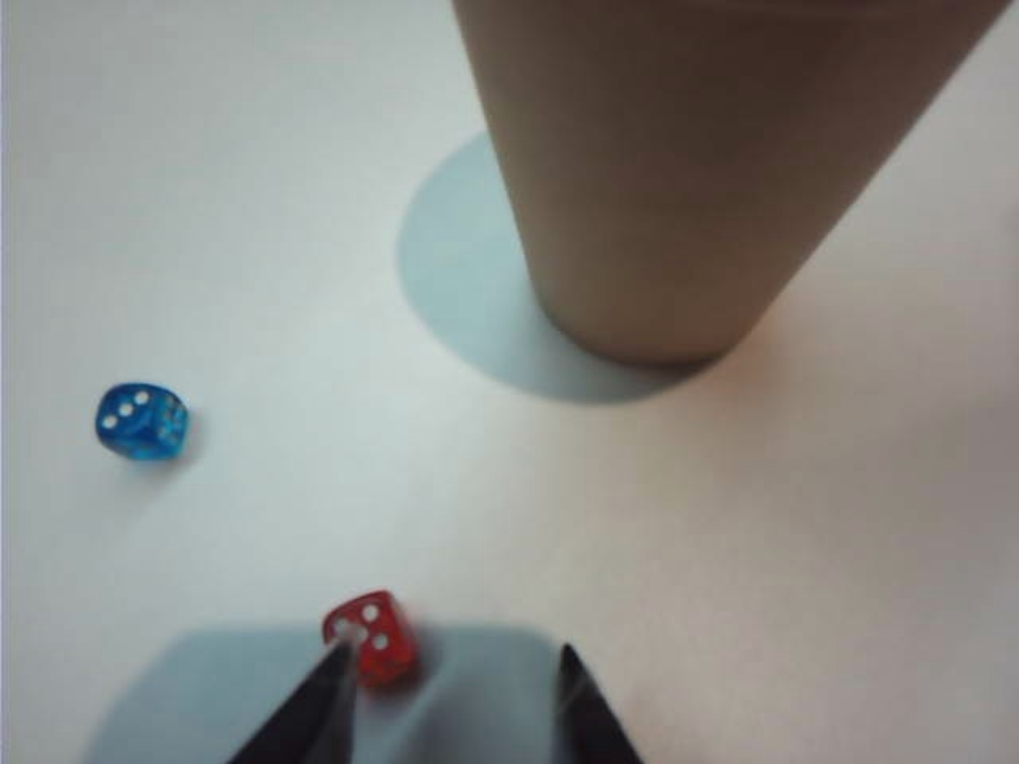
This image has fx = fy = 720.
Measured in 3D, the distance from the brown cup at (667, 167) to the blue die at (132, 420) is 10.4 centimetres.
